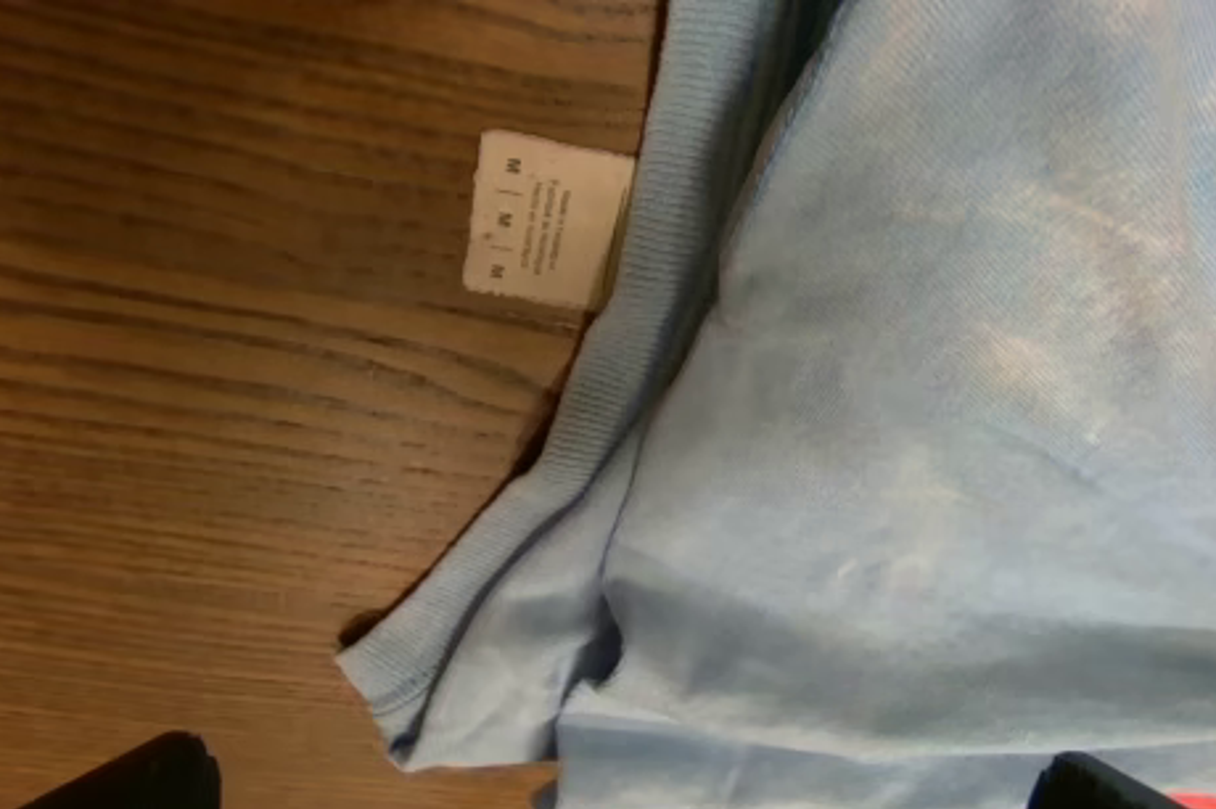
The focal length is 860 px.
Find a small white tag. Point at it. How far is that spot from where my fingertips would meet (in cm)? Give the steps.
Where the fingertips would meet: pixel (621, 782), depth ≈ 9.5 cm
Small white tag: pixel (553, 186), depth ≈ 13.7 cm
Forward = object depth - fingertip depth = 13.7 - 9.5 = 4.2 cm
Right of the fingertips ≈ -1.1 cm
Down from the fingertips ≈ -8.0 cm
Distance = √(forward² + right² + down²) = √(4.2² + (-1.1)² + (-8.0)²) = 9.1 cm
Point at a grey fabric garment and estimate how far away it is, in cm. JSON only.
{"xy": [1024, 506], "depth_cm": 18.5}
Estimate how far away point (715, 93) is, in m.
0.130
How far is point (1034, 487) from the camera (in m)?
0.182
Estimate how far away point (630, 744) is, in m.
0.222
